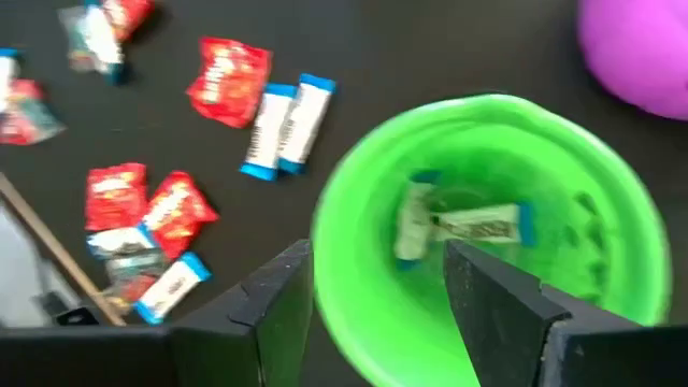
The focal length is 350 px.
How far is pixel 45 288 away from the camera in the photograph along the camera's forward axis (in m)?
0.416

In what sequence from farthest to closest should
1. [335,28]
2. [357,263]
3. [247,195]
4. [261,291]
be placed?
[247,195] > [335,28] > [357,263] > [261,291]

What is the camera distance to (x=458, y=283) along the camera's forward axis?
0.094 metres

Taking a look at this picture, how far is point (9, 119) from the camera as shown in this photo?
0.443m

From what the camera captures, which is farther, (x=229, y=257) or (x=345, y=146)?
(x=229, y=257)

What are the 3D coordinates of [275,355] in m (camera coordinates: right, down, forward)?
(-0.015, 0.032, 0.068)

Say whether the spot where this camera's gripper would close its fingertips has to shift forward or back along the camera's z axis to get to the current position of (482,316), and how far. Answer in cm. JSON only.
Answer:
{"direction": "back", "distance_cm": 2.8}

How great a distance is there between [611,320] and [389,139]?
141mm

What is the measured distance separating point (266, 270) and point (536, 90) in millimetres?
288

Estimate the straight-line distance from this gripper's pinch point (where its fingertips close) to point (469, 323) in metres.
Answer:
0.032

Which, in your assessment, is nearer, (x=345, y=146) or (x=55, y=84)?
(x=345, y=146)

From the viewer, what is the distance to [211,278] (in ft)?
1.247

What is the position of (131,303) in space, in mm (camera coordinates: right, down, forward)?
(-254, 127, 401)

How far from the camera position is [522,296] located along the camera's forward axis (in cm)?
6.9

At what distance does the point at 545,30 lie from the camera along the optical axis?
28.3 centimetres

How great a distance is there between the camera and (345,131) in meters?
0.334

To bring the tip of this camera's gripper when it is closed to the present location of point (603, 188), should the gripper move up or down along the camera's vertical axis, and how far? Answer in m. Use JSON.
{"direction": "up", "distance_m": 0.021}

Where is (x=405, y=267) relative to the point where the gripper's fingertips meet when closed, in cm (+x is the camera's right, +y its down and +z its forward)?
(3.6, 4.4, 19.0)

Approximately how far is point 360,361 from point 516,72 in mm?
255

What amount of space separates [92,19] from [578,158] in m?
0.499

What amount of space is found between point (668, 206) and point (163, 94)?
1.591ft

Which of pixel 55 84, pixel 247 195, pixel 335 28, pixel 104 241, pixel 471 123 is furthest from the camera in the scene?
pixel 55 84

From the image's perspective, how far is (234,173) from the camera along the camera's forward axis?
368 mm

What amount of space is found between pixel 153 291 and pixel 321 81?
295 mm

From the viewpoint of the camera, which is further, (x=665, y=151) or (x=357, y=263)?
(x=665, y=151)

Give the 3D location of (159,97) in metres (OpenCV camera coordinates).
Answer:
(-0.217, -0.110, 0.392)

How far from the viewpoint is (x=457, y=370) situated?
20.6cm
